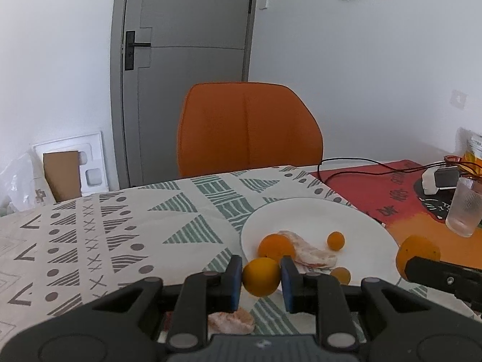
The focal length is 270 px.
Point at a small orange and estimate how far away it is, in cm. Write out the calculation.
Position in the image: (274, 246)
Edge pixels: (260, 242), (295, 254)
Size in the image = √((295 − 260)² + (254 − 242)²) = 37 px
Actual size ≈ 4.2 cm
Distance = focal length × actual size ÷ size in the image = 270 × 4.2 ÷ 37 = 30.6 cm
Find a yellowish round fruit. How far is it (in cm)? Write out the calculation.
Position in the image: (260, 277)
Edge pixels: (261, 257), (261, 297)
Size in the image = 297 − 257 = 40 px
Actual size ≈ 2.1 cm
Distance = focal length × actual size ÷ size in the image = 270 × 2.1 ÷ 40 = 14.2 cm
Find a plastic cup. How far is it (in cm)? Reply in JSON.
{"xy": [473, 199], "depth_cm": 39.1}
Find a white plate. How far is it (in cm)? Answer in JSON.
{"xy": [369, 252], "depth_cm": 33.9}
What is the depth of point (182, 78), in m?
1.47
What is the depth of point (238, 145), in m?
0.79
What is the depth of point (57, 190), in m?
1.27
